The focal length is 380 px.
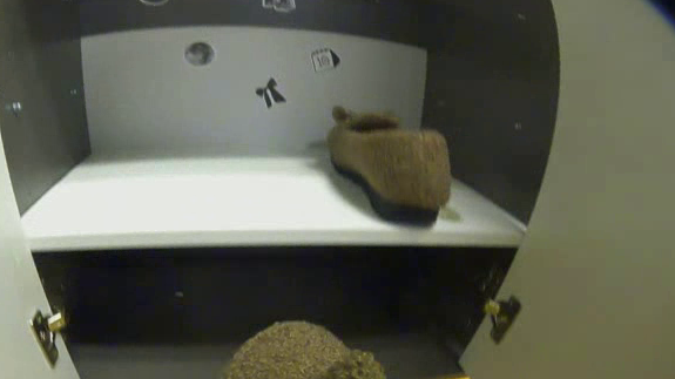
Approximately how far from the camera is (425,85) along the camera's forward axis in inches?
22.48

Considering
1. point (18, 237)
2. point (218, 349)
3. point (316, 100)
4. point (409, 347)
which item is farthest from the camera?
point (316, 100)

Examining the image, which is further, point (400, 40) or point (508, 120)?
point (400, 40)

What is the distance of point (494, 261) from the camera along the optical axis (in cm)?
39.4

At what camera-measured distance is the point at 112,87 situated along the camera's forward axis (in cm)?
42.8

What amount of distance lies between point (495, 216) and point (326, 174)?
0.654ft

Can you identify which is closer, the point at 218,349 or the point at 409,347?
the point at 218,349

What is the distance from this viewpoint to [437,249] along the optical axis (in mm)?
504

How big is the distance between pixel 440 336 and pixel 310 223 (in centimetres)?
28.8

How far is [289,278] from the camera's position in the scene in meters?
0.529

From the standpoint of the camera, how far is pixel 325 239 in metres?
0.294

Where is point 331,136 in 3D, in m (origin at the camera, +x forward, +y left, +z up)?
(0.439, 0.004, 0.070)

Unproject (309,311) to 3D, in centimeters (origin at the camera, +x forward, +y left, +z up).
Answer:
(46.3, 3.2, -17.8)

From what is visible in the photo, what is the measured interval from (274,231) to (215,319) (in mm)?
219

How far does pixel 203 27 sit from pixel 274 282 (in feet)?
1.375

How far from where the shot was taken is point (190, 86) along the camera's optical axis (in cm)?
47.0

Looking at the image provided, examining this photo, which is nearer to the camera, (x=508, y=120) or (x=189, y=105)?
(x=508, y=120)

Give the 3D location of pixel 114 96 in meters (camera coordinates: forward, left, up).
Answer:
(0.434, 0.282, 0.161)

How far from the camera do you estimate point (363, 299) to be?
50.9cm

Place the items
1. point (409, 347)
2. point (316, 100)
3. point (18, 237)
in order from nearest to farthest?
point (18, 237), point (409, 347), point (316, 100)

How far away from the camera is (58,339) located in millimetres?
239

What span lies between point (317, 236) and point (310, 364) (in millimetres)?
162

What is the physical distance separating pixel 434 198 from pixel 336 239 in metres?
0.090
